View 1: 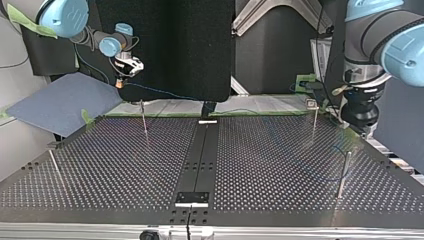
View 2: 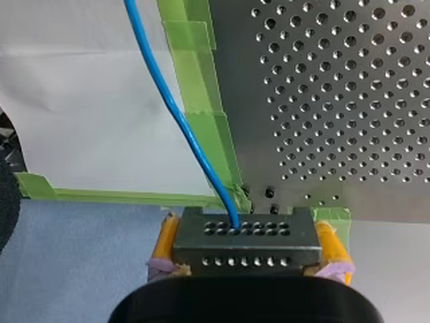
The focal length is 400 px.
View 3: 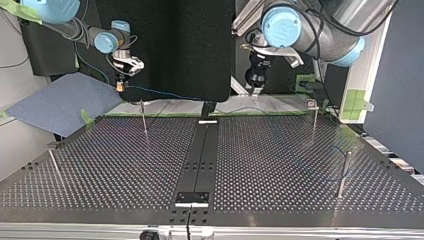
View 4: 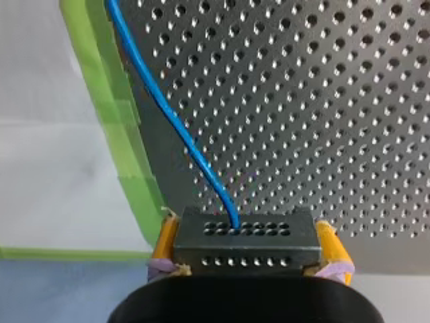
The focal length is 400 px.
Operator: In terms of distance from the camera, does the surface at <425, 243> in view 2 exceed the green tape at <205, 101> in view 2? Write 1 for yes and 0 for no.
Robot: 1
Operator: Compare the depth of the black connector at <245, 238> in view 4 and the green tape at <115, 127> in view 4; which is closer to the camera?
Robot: the black connector
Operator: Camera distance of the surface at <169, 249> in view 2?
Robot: 11.8 cm
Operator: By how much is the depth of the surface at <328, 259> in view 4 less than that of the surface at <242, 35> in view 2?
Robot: 21.9 cm
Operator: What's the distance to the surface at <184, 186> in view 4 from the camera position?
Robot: 44.2 cm
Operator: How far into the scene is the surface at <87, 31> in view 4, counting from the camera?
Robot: 35.7 cm
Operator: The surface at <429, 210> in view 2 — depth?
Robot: 40.9 cm
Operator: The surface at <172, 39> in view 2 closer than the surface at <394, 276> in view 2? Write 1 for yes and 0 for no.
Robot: 1
